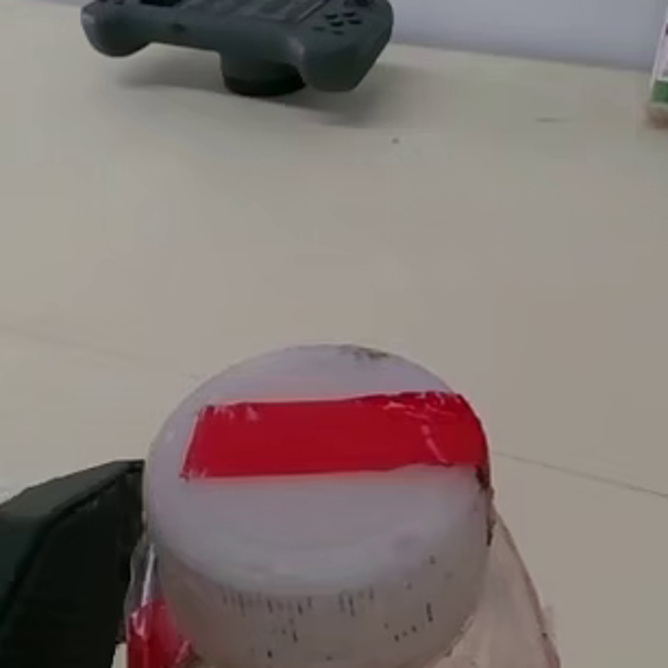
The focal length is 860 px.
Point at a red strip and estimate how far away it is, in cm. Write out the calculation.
Pixel: (394, 429)
Edges: (193, 440), (482, 429)
Apparent span = sqrt((482 - 193)^2 + (440 - 429)^2) = 289 px
Physical span ≈ 3.1 cm
Distance from the camera = focal length * physical span / apparent span = 860 * 3.1 / 289 = 9.2 cm
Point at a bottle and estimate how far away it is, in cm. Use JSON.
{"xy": [338, 612], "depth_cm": 8.2}
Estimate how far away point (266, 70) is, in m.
0.554
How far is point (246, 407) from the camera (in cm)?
9.4
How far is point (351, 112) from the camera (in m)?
0.555
